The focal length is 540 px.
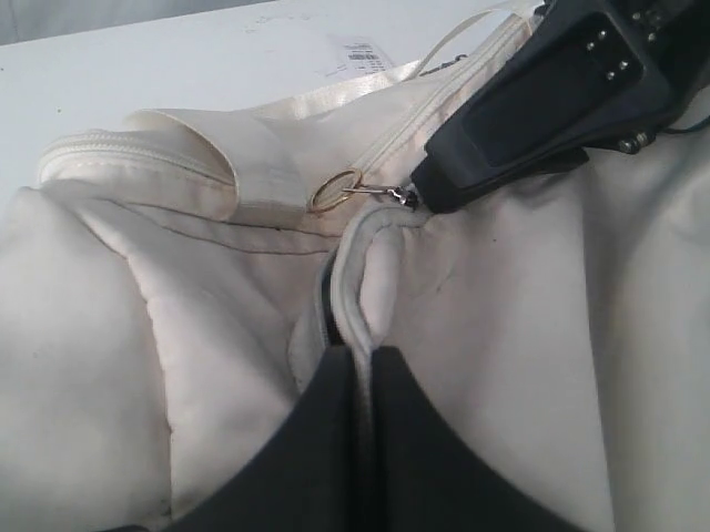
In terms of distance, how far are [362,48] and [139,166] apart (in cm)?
42.1

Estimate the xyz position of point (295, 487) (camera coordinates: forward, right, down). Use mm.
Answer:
(68, -7, 30)

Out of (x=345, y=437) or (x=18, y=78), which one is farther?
(x=18, y=78)

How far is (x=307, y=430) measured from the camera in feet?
0.271

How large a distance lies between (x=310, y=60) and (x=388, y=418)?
469 mm

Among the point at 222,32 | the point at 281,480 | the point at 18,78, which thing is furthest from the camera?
the point at 222,32

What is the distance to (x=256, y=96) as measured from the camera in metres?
0.449

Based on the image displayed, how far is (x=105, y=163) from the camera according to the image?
16.8cm

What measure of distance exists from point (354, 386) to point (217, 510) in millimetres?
42

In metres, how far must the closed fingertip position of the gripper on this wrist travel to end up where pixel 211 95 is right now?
0.367

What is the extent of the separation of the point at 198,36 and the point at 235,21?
0.166 feet

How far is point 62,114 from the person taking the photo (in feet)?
1.243

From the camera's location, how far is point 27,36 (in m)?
0.486

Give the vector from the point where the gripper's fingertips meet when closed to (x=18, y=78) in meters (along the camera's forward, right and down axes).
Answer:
(0.274, -0.241, -0.149)

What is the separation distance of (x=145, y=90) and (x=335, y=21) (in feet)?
0.786

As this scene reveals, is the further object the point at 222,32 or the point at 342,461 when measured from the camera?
the point at 222,32

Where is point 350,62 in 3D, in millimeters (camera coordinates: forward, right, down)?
(524, -3, -171)

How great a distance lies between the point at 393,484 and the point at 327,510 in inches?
0.42

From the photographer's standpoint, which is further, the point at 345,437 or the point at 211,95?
the point at 211,95

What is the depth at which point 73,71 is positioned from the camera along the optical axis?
414 mm

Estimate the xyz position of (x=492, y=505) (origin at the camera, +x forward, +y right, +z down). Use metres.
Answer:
(0.063, 0.016, 0.030)

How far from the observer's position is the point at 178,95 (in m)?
0.425

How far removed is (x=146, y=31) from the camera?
47.7 cm

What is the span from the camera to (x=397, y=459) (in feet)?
0.246

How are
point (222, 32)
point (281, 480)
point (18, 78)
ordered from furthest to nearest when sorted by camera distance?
point (222, 32) → point (18, 78) → point (281, 480)

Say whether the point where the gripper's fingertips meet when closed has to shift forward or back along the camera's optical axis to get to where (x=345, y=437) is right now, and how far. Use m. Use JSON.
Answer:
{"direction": "back", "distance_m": 0.036}
